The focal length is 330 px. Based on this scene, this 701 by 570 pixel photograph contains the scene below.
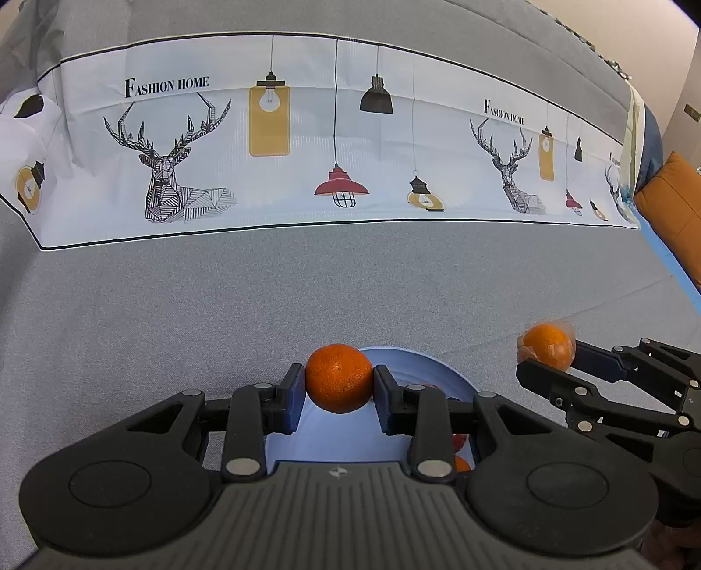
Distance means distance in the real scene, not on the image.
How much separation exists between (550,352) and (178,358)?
29.1cm

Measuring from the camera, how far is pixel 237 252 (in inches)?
14.10

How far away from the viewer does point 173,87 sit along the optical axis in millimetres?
354

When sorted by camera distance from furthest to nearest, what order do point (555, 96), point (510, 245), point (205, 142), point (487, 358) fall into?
point (555, 96) > point (510, 245) > point (205, 142) > point (487, 358)

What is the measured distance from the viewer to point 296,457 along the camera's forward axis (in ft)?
0.726

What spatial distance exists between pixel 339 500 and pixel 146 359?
0.884 feet

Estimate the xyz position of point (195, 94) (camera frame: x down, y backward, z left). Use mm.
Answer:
(-288, -372, 212)

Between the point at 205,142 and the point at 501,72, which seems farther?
the point at 501,72

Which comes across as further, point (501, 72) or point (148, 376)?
point (501, 72)

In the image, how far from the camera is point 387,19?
0.387 meters

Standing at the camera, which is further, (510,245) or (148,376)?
(510,245)

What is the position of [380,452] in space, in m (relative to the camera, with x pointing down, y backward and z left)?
(0.129, -0.242, -0.031)

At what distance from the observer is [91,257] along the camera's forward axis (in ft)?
0.996

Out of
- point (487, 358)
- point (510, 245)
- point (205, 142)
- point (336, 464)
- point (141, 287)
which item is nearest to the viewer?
point (336, 464)

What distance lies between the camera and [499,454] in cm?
6.1

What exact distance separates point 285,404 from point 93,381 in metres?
0.242

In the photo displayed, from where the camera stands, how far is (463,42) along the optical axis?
43.8 centimetres

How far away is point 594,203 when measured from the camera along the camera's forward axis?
706 mm

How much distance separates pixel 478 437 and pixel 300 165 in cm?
44.3

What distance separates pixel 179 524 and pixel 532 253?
57.4 cm

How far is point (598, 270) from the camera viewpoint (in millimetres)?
505

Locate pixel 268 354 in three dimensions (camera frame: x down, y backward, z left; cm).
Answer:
(5.5, -28.8, 6.7)

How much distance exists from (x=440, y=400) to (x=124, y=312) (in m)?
0.309
